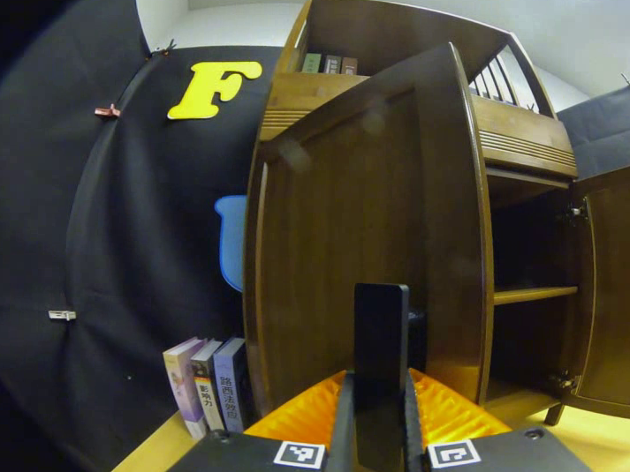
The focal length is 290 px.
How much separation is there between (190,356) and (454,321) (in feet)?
1.748

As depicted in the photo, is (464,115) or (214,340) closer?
(464,115)

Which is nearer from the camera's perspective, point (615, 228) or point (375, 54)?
point (615, 228)

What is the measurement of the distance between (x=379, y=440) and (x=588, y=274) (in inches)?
19.70

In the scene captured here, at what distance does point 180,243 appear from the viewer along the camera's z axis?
2.562 ft

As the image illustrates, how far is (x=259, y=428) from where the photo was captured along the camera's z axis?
0.255ft

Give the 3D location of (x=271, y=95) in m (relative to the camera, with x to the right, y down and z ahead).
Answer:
(-0.077, -0.240, 0.382)

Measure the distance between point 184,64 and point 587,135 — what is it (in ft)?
5.966

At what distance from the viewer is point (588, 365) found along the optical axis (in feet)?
0.903

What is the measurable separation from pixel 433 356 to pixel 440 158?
0.427 feet

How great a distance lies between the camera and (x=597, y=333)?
0.895ft

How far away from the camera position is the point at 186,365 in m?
0.456

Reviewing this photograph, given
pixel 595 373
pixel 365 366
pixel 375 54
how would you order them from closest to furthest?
pixel 365 366 < pixel 595 373 < pixel 375 54

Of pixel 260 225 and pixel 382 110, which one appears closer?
pixel 382 110

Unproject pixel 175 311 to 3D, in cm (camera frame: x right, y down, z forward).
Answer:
(-43.1, 25.0, 75.4)

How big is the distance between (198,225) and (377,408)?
798mm

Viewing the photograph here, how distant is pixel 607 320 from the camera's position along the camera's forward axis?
0.258 m

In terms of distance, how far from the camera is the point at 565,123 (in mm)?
900

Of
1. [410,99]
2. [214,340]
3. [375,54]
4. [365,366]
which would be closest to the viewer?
[365,366]

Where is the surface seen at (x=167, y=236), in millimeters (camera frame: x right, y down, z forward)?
(-450, -1, 774)

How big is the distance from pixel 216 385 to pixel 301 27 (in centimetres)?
85.1

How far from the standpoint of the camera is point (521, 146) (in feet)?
1.194

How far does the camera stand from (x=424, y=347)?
139 mm
